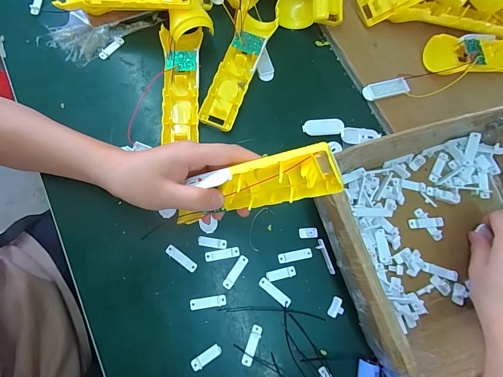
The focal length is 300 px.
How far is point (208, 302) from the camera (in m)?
0.306
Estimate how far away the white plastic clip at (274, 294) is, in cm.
31.4
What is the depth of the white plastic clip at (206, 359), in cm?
29.4
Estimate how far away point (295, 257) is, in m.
0.323
